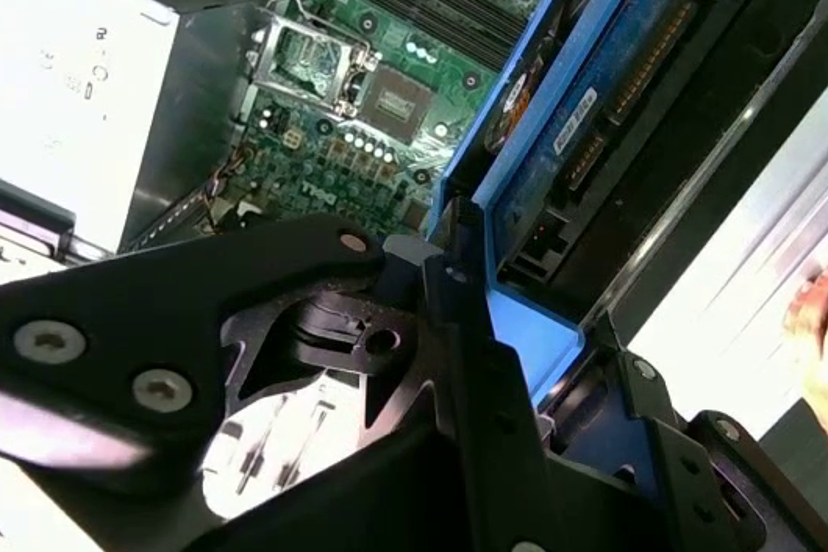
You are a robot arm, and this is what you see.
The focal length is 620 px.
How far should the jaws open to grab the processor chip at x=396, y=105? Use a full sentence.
A gripper closing on the processor chip at x=396, y=105 needs an opening of about 40 millimetres.
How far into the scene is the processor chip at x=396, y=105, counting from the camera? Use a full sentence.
Along the camera's viewing axis, the processor chip at x=396, y=105 is 416 millimetres out.
